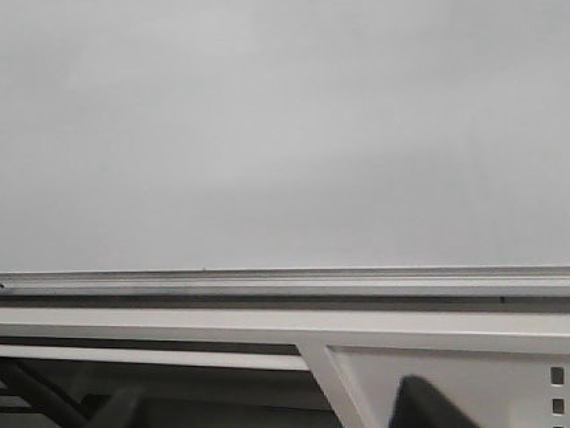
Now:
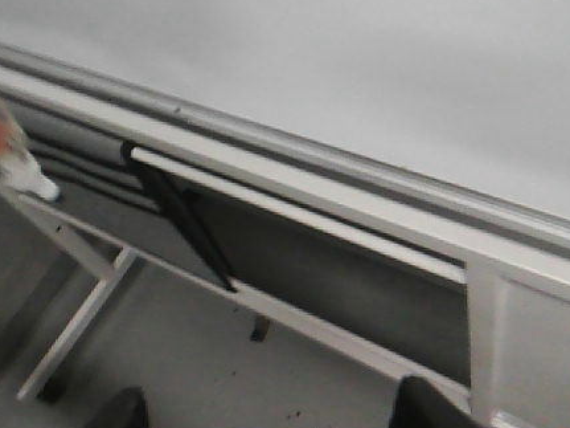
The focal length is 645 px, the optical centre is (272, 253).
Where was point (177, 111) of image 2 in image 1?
[0, 287]
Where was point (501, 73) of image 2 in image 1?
[223, 156]
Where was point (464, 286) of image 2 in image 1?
[310, 373]
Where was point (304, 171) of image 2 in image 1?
[134, 308]
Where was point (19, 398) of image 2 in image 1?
out of view
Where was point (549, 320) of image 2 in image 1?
[393, 379]
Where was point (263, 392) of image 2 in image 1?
out of view
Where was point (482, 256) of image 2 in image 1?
[303, 332]
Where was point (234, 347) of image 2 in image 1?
out of view
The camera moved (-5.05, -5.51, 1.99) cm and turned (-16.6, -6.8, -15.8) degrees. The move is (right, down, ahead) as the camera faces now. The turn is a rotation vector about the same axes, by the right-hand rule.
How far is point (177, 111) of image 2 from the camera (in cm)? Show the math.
Same point in image 1: (0, 287)
Lens distortion: small
Without the rotation = (0, 287) rotated by (16.6, 6.8, 15.8) degrees = (103, 36)
Parallax in y = 36 - 111 = -75 px
Pixels from centre = 36 - 253 = -217 px
Depth = (focal length * move down - pixels from centre * move ahead) / parallax = (645 * (-5.51) - (-217) * 1.99) / (-75) = (-3553.95 - (-431.83)) / (-75) = -3122.12 / (-75) = 41.6 cm
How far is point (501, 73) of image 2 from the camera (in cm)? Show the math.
Same point in image 1: (223, 156)
Lens distortion: small
Without the rotation = (223, 156) rotated by (16.6, 6.8, 15.8) degrees = (357, -48)
Parallax in x = 357 - 501 = -144 px
Pixels from centre = 357 - 272 = 85 px
Depth = (focal length * move right - pixels from centre * move ahead) / parallax = (645 * (-5.05) - 85 * 1.99) / (-144) = (-3257.25 - 169.15) / (-144) = -3426.4 / (-144) = 23.8 cm
